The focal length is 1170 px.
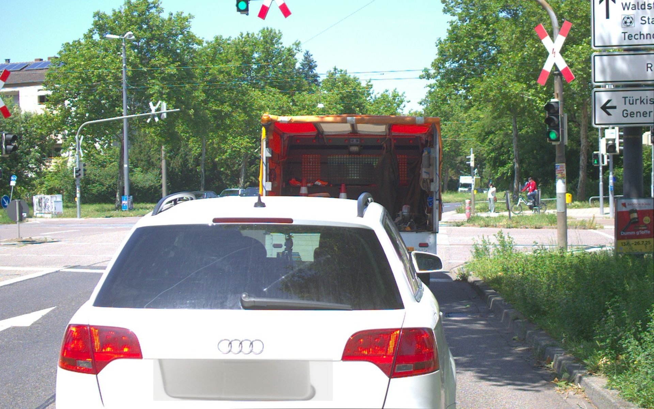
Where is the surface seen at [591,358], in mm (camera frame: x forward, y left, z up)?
(9020, -2061, -1212)

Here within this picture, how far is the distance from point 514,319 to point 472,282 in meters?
5.21

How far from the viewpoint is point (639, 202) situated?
193 ft

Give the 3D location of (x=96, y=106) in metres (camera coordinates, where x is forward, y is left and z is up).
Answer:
(73.78, 14.46, 5.90)

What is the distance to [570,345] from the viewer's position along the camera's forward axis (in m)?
9.99

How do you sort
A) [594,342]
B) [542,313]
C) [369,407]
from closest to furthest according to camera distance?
[369,407] → [594,342] → [542,313]

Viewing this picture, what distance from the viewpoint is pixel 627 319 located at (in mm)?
9073

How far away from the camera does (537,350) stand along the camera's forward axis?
10.6 m

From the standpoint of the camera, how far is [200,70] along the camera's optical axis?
254 ft

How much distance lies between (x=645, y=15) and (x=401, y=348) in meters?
15.0

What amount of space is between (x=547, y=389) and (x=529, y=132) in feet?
229

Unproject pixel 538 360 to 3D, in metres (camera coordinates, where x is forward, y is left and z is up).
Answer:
(10.19, -1.86, -1.39)

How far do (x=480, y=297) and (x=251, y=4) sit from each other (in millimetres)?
11913

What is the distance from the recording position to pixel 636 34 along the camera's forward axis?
18.3 meters

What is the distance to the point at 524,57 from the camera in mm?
64804

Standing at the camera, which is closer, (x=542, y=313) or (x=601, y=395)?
(x=601, y=395)

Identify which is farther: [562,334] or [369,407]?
[562,334]

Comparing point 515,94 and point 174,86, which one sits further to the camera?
point 174,86

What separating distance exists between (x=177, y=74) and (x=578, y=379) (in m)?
68.4

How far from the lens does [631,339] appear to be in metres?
8.54

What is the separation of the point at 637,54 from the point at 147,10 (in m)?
61.9

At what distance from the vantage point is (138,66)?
7473 centimetres

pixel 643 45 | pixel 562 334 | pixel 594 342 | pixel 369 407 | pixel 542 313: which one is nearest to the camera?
pixel 369 407
